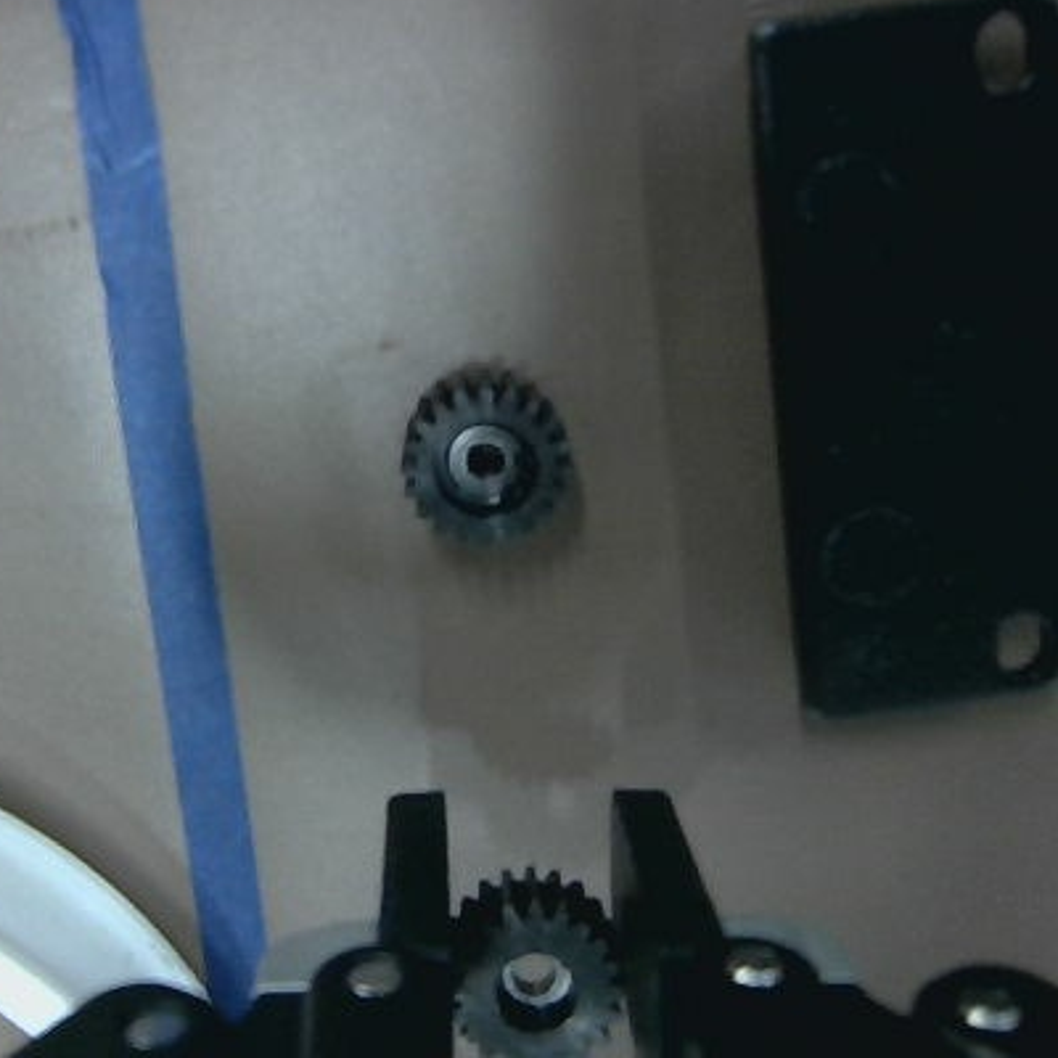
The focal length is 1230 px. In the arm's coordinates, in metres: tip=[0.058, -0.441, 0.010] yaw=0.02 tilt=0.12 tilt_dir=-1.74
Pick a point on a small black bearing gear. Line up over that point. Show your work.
Small black bearing gear: pixel (527, 972)
Where the gripper would land: (528, 867)
Gap right in the picture ≈ 0.000 m
Gap up in the picture ≈ -0.008 m
Picture right, in the arm's axes = (cos(yaw), sin(yaw)) = (cos(0.02), sin(0.02)) = (1.000, 0.020)
Picture up, in the arm's axes = (-sin(yaw), cos(yaw)) = (-0.020, 1.000)
Move = gap right × picture right + gap up × picture up = 0.000 × (1.000, 0.020) + (-0.008) × (-0.020, 1.000) = (0.000, -0.008) m
Target = tip + move = (0.058, -0.441) + (0.000, -0.008) = (0.058, -0.449) m
Length of the move = √(0.000² + (-0.008)²) = 0.008 m
Lined up to begin with (within 0.02 m)? 0.008 < 0.02, so yes
